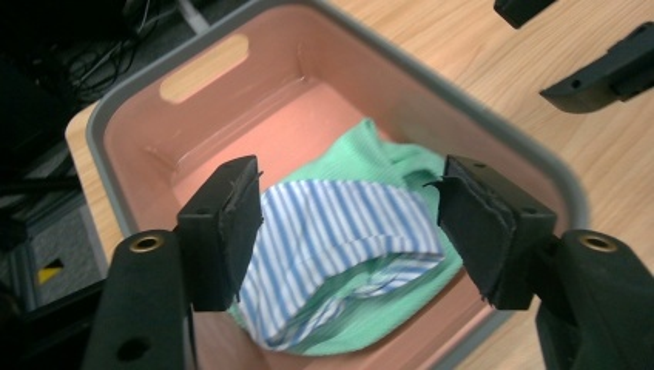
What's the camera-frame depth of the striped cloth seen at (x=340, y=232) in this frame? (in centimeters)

That's 22.8 cm.

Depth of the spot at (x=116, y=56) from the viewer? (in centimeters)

The depth is 154.0 cm.

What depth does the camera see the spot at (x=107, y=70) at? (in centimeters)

150.4 cm or so.

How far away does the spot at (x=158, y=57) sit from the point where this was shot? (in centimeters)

About 147.7 cm from the camera.

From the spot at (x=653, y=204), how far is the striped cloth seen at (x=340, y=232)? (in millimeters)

Straight line: 210 mm.

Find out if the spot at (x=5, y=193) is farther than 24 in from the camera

yes

